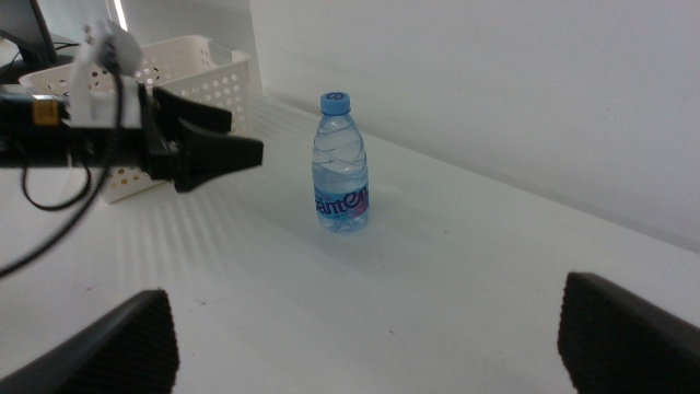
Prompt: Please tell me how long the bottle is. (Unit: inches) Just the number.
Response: 6.4

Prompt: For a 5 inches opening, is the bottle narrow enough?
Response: Yes.

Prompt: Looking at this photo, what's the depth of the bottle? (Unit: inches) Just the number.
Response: 21.4

